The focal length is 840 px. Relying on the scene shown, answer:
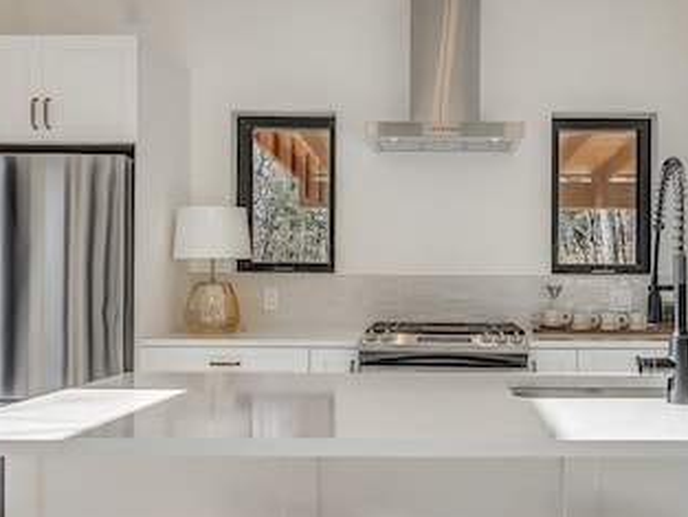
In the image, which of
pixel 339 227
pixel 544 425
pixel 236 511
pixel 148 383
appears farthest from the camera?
pixel 339 227

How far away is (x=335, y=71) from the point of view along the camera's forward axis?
4.40 meters

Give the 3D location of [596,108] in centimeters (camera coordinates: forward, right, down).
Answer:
(426, 132, -78)

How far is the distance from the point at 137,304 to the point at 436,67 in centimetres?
180

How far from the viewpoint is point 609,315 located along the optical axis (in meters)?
4.13

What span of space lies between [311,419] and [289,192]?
2924 millimetres

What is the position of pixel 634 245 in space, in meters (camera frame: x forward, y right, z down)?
(4.25, 1.52, -0.07)

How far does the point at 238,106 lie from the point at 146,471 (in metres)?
2.94

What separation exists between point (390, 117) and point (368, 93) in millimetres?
171

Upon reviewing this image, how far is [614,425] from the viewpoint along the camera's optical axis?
4.88ft

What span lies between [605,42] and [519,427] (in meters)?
3.30

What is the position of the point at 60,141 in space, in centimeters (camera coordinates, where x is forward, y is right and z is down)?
(382, -123, -51)

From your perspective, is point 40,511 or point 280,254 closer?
point 40,511

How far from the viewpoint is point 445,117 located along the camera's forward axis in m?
4.10

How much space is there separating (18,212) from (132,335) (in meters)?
0.70

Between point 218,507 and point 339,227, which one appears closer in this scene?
point 218,507

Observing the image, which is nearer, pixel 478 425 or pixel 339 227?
pixel 478 425

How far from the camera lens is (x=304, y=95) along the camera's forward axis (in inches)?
174

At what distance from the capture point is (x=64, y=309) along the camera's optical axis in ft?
12.0

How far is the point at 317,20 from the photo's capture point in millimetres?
4416

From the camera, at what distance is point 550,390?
2.12 m

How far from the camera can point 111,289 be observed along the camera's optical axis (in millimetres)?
3731

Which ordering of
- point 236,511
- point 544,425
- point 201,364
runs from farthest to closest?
point 201,364 → point 236,511 → point 544,425
